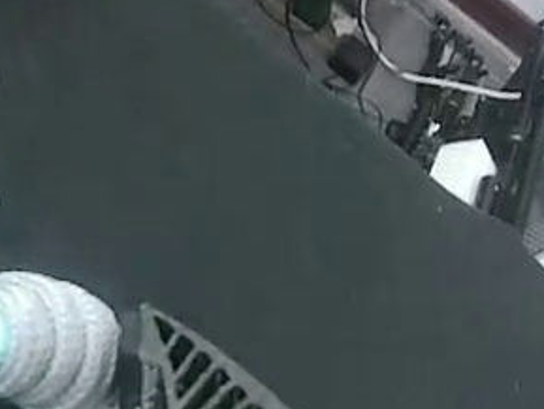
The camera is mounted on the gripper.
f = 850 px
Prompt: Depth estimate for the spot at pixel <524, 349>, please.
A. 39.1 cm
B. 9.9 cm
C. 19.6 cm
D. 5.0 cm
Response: A

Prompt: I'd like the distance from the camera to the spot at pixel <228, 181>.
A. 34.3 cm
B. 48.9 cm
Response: A

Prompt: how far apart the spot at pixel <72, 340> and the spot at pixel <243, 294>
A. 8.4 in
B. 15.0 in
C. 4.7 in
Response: A

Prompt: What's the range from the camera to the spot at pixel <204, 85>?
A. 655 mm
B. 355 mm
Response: B

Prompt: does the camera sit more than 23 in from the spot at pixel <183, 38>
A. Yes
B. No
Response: B

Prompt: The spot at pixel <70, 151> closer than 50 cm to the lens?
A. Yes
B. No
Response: A

